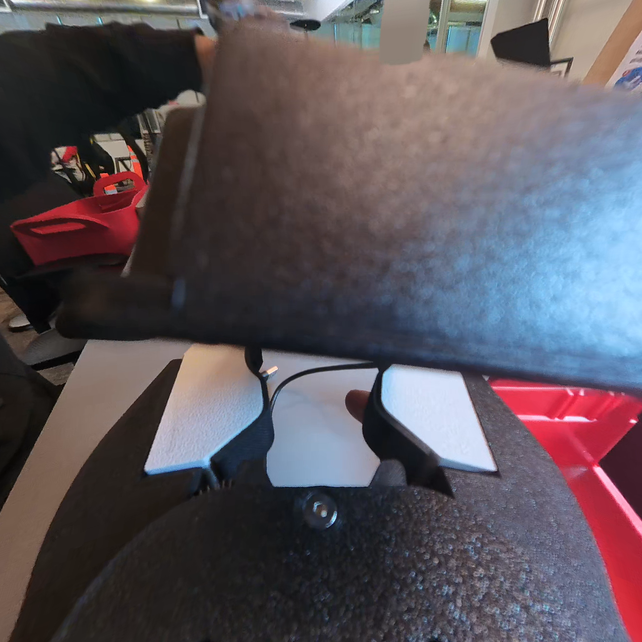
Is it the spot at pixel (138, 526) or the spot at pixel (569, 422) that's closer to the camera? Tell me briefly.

Should be the spot at pixel (138, 526).

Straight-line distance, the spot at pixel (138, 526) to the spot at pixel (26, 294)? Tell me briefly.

Looks like 1.081 m.

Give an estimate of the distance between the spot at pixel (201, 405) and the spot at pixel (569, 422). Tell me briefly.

About 0.223 m.

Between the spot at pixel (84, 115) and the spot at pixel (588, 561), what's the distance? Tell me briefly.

Straight line: 0.618 m.

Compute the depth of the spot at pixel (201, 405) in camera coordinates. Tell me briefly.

It's 0.074 m away.

